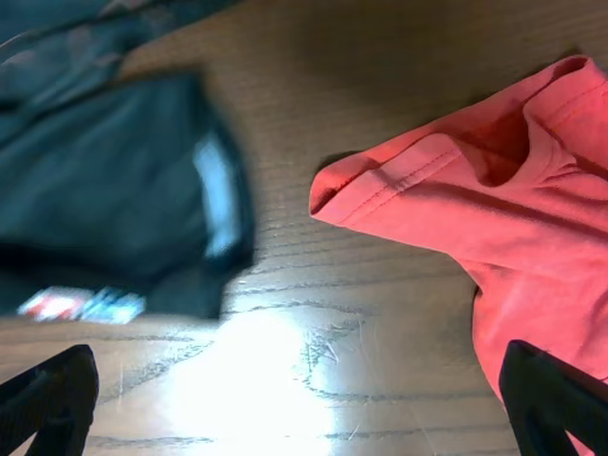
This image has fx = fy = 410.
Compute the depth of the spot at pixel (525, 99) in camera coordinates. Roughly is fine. 21cm
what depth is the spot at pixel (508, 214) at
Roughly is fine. 20cm
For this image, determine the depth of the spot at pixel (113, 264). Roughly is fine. 22cm
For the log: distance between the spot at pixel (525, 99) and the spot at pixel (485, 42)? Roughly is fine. 3cm
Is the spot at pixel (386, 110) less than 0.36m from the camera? Yes
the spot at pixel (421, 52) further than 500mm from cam No
